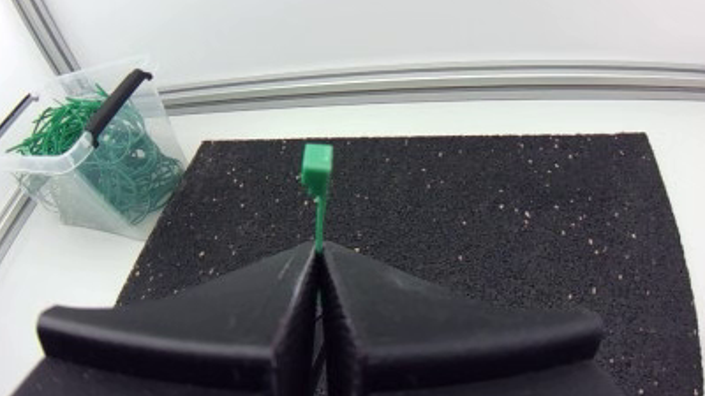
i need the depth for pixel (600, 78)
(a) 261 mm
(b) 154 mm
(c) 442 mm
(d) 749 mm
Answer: c
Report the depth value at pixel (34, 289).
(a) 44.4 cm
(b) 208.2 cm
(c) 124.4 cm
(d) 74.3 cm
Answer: a
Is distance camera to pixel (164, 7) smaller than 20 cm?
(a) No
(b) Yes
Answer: a
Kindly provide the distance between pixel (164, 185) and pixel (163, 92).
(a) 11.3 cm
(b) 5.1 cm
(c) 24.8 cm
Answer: c
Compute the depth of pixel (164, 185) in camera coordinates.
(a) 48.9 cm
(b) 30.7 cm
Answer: a
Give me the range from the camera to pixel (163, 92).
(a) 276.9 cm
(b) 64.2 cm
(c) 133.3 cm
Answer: b
